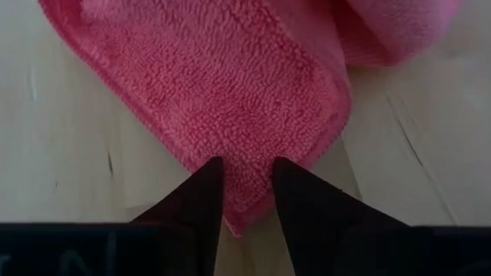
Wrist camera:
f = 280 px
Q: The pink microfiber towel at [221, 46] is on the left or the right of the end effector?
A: Left, I think.
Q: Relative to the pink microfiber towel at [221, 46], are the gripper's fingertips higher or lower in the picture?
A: In the picture, the gripper's fingertips appear lower than the pink microfiber towel at [221, 46].
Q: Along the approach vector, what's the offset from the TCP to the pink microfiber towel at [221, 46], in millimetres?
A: Roughly 17 millimetres.
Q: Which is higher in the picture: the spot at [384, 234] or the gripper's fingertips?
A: In the picture, the gripper's fingertips appear higher than the spot at [384, 234].
